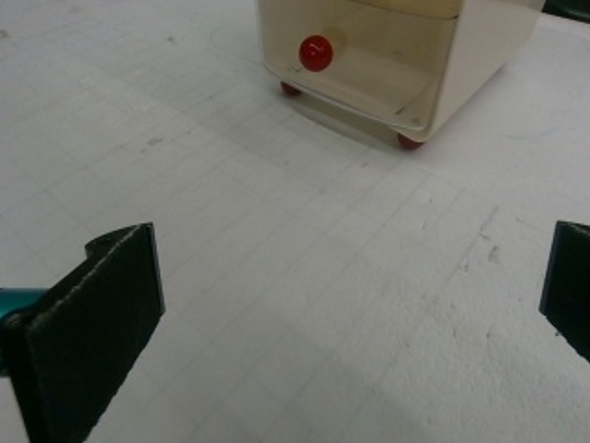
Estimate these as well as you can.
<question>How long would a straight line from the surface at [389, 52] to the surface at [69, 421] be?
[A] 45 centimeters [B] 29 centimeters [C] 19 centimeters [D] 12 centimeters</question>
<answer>C</answer>
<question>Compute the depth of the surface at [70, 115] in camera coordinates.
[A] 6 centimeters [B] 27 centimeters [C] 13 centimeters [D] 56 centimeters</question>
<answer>B</answer>
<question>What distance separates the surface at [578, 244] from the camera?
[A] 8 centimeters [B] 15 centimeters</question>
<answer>A</answer>
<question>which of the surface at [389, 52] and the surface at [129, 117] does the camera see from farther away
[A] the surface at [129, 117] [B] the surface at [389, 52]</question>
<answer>A</answer>
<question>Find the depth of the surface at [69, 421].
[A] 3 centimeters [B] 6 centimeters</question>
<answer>B</answer>
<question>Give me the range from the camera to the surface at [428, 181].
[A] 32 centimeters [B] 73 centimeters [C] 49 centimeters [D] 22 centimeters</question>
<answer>D</answer>
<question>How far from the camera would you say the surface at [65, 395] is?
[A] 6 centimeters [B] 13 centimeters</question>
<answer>A</answer>
